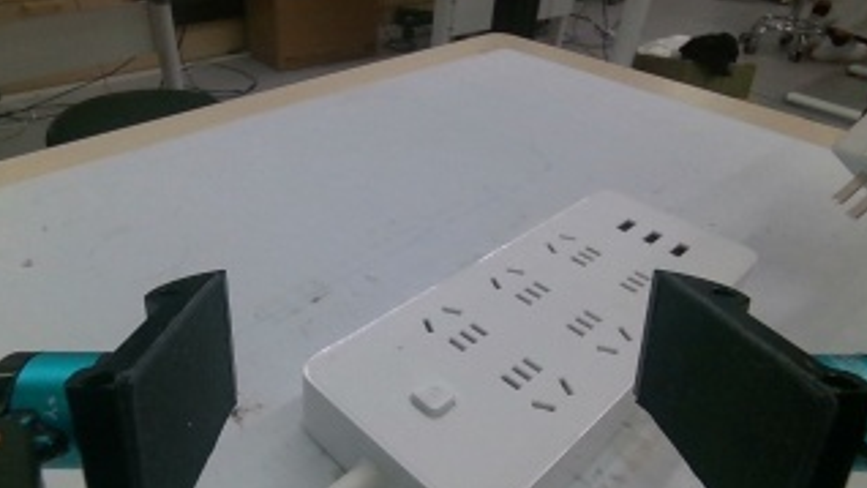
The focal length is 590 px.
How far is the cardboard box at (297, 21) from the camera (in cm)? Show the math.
True span: about 58.0 cm
Opposite edges: (246, 21), (377, 21)
Apparent span = 377 - 246 = 131 px
Depth = focal length * true span / apparent span = 590 * 58.0 / 131 = 261.2 cm
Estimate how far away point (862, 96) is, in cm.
258.2
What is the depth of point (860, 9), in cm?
295.5
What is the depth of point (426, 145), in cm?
42.8
